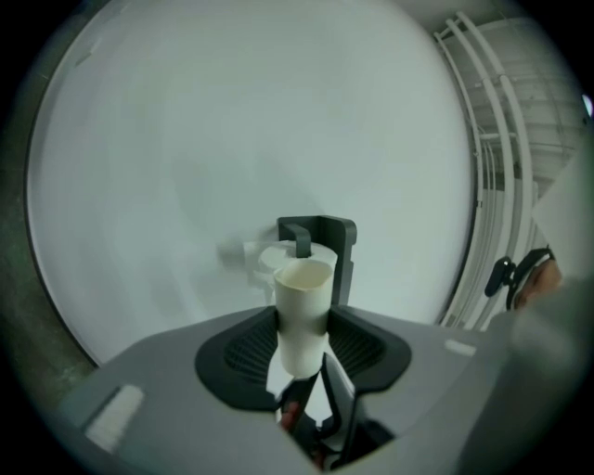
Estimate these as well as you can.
How far from the tube seen at (x=303, y=288) is the spot at (x=255, y=360)? Roughly is fine. Tell me briefly. -> ~6 centimetres
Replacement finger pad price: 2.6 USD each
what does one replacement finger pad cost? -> One replacement finger pad costs 2.6 USD.
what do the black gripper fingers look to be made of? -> They look like molded plastic or rubber.
what is distance of the holder seen at (x=327, y=243) to the camera
Roughly is fine. Answer in a sentence. -> It's 23 centimetres away.
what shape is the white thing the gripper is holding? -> A hollow cylinder
camera to the spot at (x=359, y=263) longer than camera to the spot at (x=332, y=124)? Reply YES or NO. -> YES
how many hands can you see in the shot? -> There's one hand, partly visible on the right.
